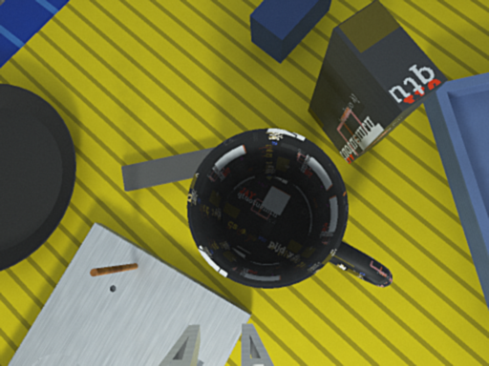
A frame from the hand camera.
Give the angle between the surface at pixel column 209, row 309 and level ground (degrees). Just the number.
0
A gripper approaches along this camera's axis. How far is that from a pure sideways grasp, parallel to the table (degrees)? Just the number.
80
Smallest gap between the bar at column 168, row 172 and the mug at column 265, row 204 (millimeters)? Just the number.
15
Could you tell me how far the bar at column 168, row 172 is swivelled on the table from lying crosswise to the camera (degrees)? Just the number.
11
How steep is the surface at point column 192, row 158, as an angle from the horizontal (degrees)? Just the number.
0
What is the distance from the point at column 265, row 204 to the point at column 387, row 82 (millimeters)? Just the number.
124
